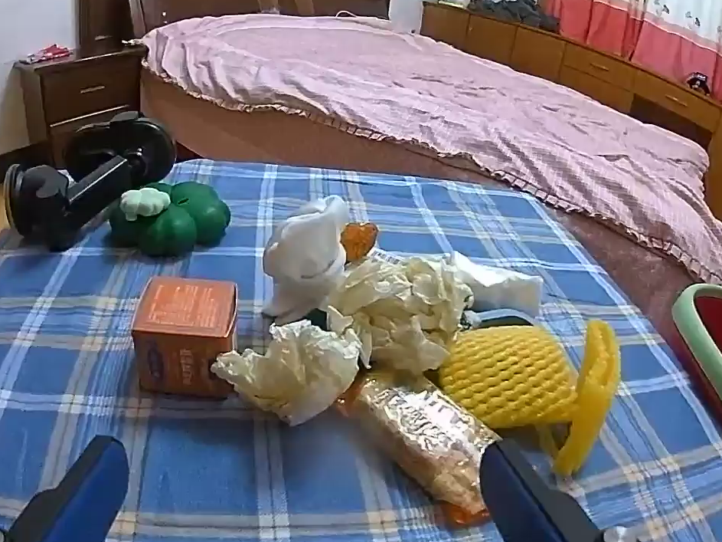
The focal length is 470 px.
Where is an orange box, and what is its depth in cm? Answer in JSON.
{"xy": [186, 335], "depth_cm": 21.5}
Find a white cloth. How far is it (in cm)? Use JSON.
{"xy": [312, 258], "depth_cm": 24.9}
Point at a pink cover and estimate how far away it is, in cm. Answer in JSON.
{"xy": [427, 113], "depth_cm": 100.4}
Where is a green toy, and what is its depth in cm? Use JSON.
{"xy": [171, 220], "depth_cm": 33.1}
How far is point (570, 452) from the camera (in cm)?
20.5
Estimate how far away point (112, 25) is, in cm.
165.0
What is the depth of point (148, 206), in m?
0.320
